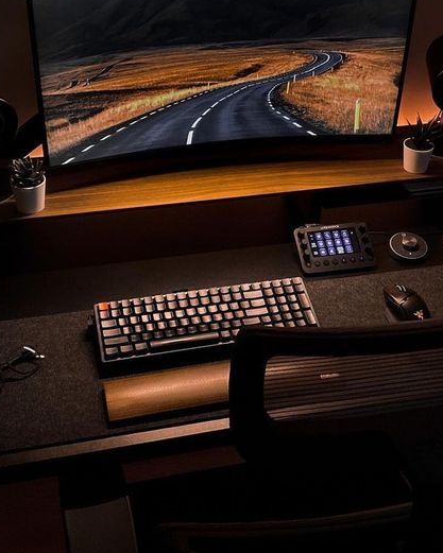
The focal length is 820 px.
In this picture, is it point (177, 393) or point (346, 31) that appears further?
point (346, 31)

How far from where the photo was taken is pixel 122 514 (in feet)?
4.39

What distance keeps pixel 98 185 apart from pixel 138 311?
1.23ft

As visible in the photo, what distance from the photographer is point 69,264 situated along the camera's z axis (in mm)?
1796

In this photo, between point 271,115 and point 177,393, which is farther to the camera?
point 271,115

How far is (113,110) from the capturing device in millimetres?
1732

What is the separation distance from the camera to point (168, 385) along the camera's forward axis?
149cm

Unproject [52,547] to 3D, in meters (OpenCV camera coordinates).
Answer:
(-0.41, 0.66, 2.08)

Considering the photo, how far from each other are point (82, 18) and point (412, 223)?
88 centimetres

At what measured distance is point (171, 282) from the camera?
1740 millimetres

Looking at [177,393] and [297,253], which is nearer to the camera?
[177,393]

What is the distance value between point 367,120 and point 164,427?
894 mm

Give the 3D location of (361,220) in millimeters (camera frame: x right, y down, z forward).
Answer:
(335, -134, 1948)

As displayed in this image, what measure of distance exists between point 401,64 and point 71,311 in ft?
2.95

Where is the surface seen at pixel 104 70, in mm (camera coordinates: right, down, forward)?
(-237, -418, 1663)

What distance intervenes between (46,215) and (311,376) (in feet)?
3.01

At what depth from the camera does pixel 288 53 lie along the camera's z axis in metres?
1.74

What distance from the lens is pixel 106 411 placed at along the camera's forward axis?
4.76 feet

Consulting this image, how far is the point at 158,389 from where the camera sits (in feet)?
4.86

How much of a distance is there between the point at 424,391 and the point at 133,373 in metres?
0.76

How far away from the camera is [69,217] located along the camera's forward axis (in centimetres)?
175
